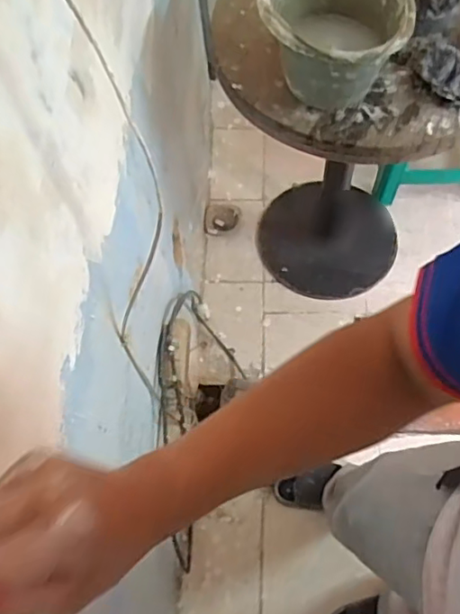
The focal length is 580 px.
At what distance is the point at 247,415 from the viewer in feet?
1.358

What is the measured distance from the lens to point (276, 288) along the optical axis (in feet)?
5.538

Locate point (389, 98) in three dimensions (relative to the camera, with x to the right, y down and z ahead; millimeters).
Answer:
(294, -376, 1018)

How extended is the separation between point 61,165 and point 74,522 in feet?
1.534

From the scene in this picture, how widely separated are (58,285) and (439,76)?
0.745 metres

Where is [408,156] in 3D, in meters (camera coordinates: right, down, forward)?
(0.325, -0.269, 1.002)

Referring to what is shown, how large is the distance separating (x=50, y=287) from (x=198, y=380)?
0.974m

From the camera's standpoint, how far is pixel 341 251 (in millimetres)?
1749

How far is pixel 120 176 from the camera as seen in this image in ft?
3.039

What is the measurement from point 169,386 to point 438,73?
774 mm

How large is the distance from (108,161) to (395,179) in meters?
1.117

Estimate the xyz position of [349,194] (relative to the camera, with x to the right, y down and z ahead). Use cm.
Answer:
(38.6, -35.1, 177.1)

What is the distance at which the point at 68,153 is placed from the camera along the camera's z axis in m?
0.705

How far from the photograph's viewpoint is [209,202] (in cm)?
188.5

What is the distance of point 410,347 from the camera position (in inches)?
16.28

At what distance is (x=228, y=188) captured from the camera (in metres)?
1.939

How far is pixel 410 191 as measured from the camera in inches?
68.67
